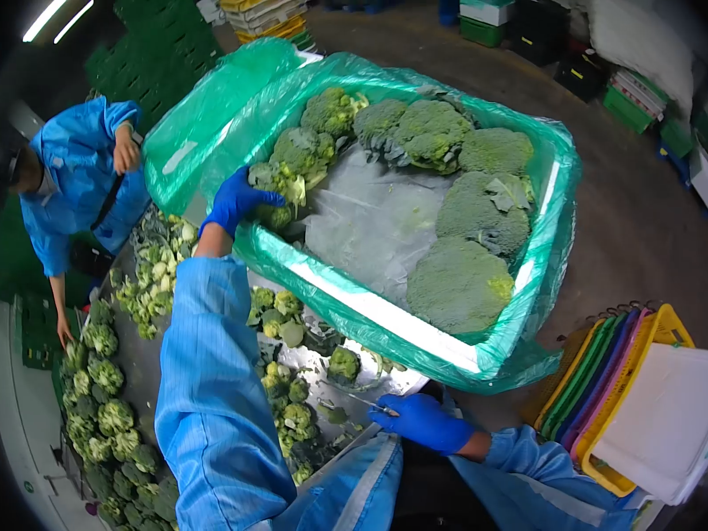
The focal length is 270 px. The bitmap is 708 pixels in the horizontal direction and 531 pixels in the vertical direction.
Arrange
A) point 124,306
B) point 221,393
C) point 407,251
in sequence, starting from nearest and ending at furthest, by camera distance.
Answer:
point 221,393, point 407,251, point 124,306

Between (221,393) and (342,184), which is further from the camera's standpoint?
(342,184)

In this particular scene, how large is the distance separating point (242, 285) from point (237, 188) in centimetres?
16.0

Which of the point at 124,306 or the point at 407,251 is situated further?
the point at 124,306

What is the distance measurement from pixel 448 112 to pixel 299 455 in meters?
0.668

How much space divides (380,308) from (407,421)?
0.627 ft

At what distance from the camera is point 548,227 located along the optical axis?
11.00 inches

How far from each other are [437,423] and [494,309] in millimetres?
194

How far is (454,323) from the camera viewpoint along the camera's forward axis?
0.292 metres

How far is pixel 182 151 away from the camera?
2.003 ft

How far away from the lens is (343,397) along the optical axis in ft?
1.791

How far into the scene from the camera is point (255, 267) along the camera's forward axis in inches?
15.79

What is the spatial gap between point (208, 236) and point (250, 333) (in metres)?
0.139

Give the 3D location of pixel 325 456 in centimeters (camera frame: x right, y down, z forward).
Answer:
(-6.5, 39.8, 46.5)

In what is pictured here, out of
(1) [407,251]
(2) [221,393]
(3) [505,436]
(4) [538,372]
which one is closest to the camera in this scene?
(2) [221,393]

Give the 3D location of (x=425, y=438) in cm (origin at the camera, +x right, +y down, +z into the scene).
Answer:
(10.1, 24.9, 32.3)

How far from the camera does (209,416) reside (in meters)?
0.192

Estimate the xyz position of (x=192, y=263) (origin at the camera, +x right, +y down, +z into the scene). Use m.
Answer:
(-0.194, -0.003, 0.284)

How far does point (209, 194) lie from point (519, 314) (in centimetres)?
51.8

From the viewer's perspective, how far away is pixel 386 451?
30.3cm

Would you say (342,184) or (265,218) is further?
(342,184)

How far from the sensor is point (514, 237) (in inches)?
11.61

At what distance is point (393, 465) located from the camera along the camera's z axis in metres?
0.254
